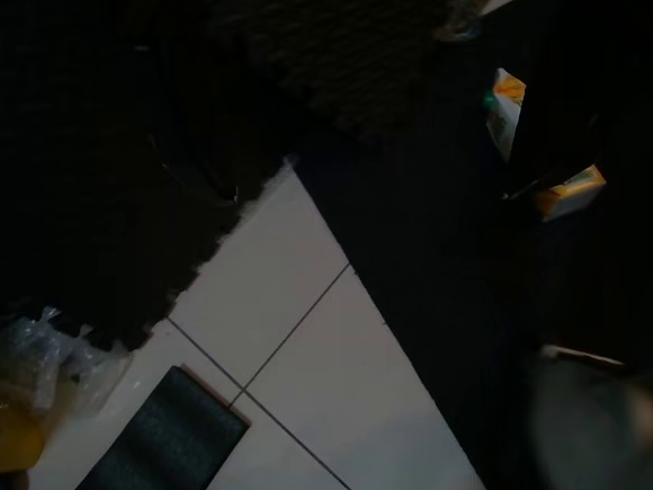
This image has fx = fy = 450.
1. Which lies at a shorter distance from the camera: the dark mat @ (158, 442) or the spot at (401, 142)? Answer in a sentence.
I'd say the dark mat @ (158, 442).
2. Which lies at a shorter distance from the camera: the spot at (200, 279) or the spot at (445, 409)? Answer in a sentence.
I'd say the spot at (445, 409).
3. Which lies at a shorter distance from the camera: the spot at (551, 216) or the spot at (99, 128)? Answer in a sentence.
I'd say the spot at (99, 128).
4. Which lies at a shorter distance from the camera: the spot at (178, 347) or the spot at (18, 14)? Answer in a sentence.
I'd say the spot at (18, 14).
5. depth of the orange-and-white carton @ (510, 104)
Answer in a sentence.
The depth is 63.9 cm.
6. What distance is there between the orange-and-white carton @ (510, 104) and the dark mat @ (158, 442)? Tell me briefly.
About 67.7 cm, straight-line.
